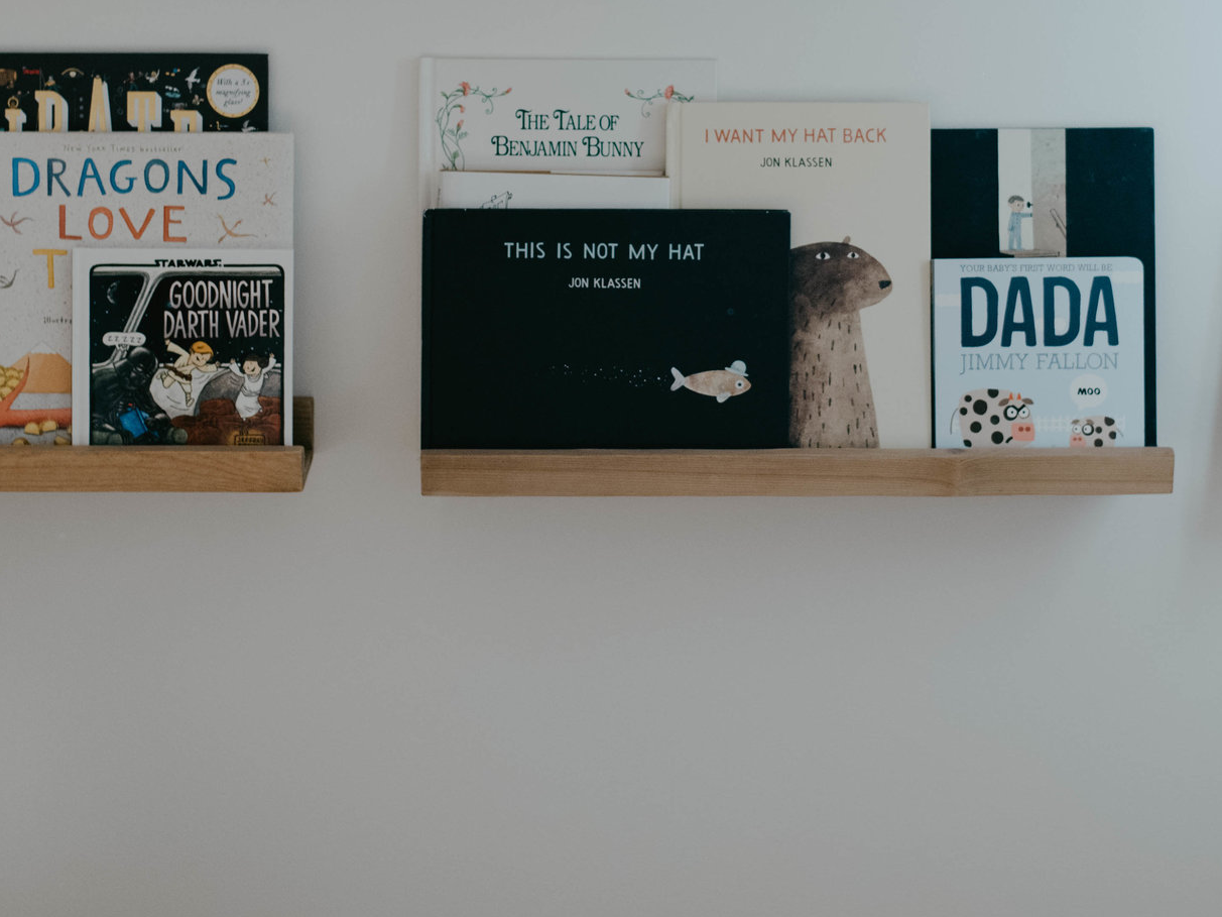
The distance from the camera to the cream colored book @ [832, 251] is 156.0cm.
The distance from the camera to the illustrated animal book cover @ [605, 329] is 153.4cm.
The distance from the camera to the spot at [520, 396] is 153.5cm.
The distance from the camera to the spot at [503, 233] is 153.7cm.
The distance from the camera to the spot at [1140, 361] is 155.9cm.
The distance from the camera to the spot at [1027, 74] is 159.0cm.
